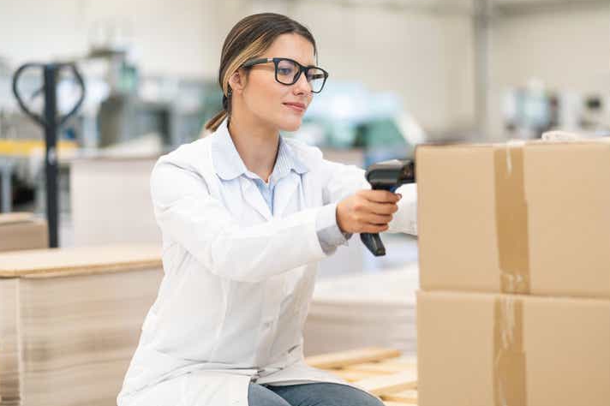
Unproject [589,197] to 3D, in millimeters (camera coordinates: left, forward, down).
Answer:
(-398, 1290, -8)

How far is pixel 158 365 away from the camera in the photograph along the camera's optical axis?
1879 mm

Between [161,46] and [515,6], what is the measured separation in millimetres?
7342

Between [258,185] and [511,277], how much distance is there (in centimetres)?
72

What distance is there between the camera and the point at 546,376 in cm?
132

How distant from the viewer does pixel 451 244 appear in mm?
1391

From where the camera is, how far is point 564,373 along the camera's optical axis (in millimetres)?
1304

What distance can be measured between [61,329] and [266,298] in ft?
2.46

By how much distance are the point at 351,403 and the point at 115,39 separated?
31.0 ft

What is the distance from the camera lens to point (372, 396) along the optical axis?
1957 mm

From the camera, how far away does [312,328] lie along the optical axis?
3.29m

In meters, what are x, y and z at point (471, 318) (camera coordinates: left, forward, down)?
(-0.25, 1.38, 0.17)

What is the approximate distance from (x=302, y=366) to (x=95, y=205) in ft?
11.5

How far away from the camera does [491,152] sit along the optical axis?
137cm

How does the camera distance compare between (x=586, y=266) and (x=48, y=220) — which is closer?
(x=586, y=266)

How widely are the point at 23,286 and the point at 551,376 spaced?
144cm

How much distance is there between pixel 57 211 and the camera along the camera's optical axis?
359cm

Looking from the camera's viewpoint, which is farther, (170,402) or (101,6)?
(101,6)

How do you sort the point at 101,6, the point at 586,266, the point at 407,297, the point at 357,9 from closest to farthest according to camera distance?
the point at 586,266
the point at 407,297
the point at 101,6
the point at 357,9

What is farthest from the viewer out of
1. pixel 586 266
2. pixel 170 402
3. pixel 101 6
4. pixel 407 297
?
pixel 101 6

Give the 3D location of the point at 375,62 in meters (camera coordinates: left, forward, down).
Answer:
(-1.15, 14.92, -2.27)

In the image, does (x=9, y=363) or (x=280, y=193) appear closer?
(x=280, y=193)

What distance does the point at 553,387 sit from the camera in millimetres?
1312
